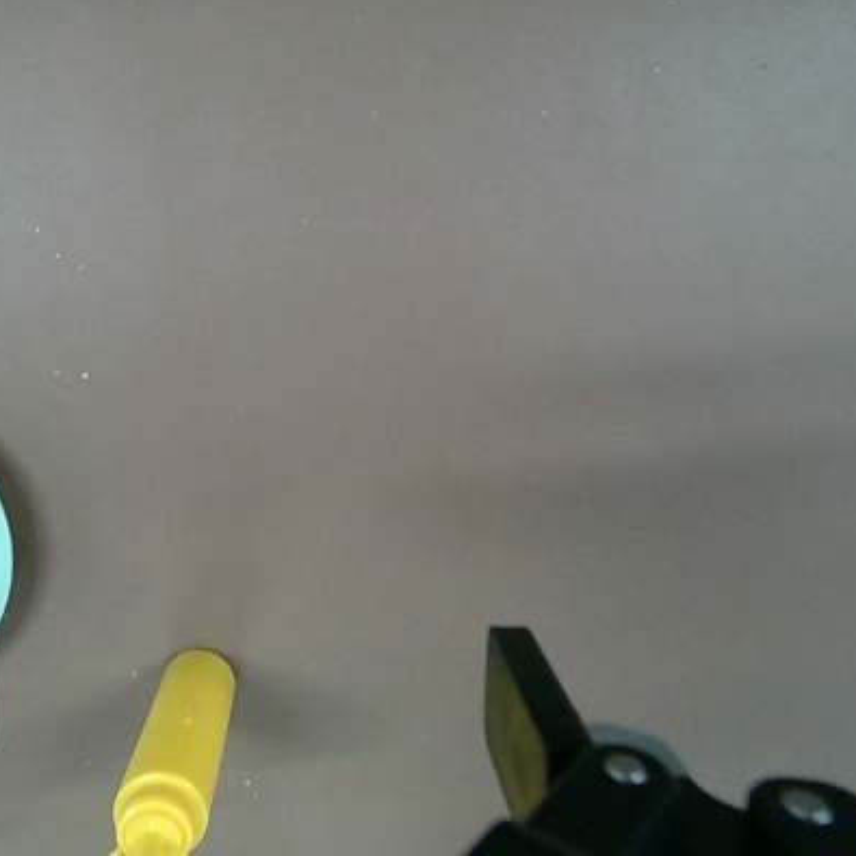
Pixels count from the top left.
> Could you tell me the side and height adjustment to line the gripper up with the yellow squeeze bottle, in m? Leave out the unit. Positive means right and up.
(-0.056, -0.193)
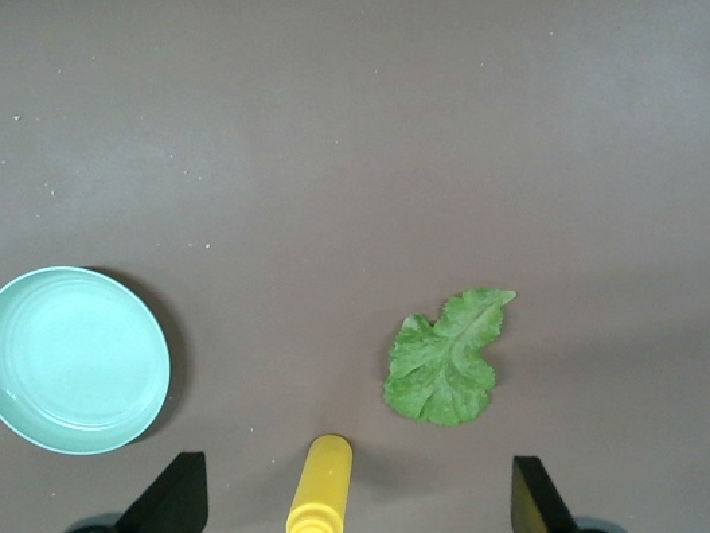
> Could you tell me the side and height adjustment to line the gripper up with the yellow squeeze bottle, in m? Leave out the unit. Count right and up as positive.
(-0.054, -0.164)
